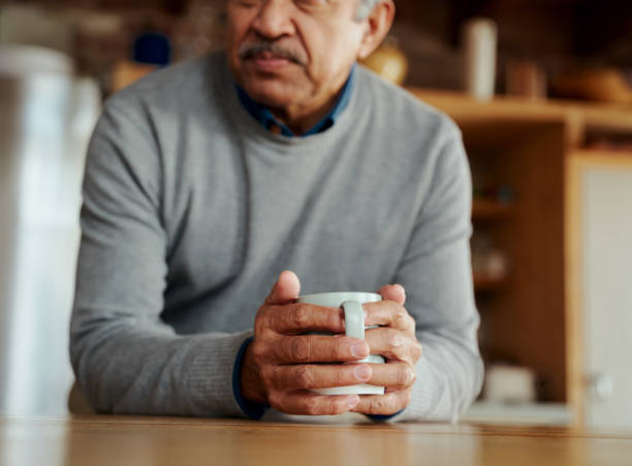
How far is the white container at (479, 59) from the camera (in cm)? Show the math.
Edges: (479, 18), (479, 99)
Actual size ~ 32.1 cm
Size in pixels = 99 - 18 = 81 px
Focal length ~ 720 px
Distance = focal length * actual size / size in pixels = 720 * 32.1 / 81 = 285.3 cm
